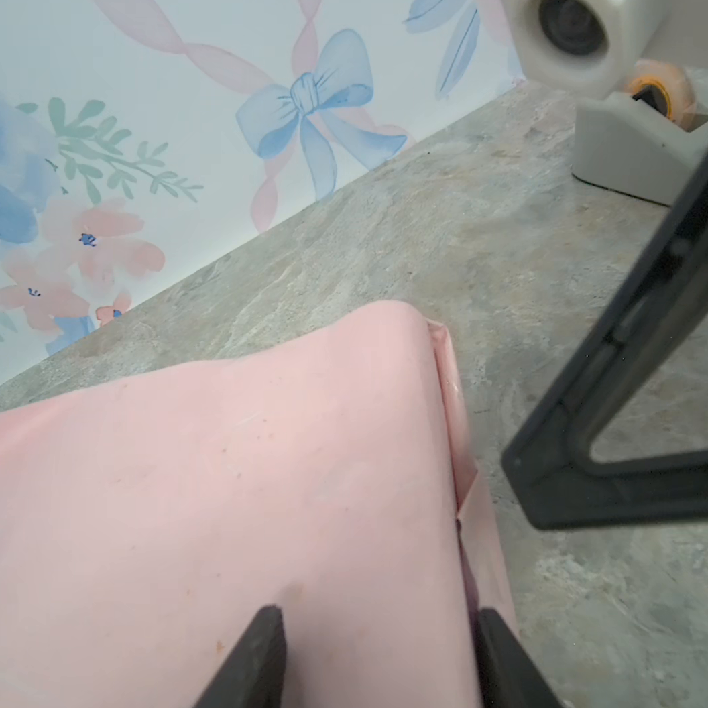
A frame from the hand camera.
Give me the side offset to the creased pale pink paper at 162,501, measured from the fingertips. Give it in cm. left: 6 cm
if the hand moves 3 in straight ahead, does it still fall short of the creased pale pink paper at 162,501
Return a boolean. false
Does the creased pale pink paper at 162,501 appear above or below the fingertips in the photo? above
